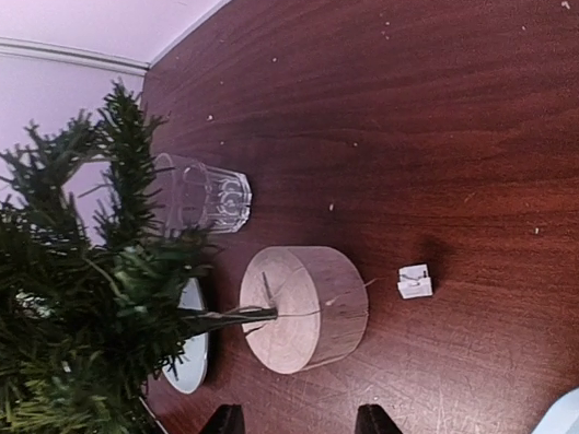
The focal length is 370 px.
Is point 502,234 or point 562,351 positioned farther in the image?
point 502,234

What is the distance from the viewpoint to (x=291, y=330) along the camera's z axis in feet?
0.812

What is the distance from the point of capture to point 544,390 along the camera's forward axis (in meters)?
0.157

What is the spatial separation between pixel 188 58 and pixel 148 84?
21.4cm

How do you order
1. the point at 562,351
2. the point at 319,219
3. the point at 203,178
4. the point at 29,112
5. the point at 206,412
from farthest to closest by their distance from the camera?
the point at 29,112 > the point at 206,412 > the point at 203,178 > the point at 319,219 > the point at 562,351

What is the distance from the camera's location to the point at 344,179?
0.286m

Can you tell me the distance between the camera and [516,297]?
7.02 inches

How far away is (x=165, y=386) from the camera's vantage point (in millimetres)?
558

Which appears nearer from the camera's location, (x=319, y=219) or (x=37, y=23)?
(x=319, y=219)

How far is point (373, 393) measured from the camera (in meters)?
0.248

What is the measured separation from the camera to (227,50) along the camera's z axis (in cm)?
45.0

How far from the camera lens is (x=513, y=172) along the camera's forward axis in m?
0.184

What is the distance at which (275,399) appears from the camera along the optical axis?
0.336 meters

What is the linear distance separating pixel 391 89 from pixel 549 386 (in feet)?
0.730

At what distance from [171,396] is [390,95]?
549 mm

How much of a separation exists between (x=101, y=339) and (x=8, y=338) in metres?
0.044

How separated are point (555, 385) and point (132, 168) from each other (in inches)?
9.89

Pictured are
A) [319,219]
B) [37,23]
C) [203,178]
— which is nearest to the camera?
[319,219]

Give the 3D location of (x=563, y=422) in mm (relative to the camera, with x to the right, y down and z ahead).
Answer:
(91, 68, 86)

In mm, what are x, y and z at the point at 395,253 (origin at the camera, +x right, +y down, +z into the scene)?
(72, 24, 246)

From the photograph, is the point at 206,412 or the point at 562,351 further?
the point at 206,412

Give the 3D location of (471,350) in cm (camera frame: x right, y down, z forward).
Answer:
(11.0, 8.0, 19.6)

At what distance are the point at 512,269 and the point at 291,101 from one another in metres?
0.244
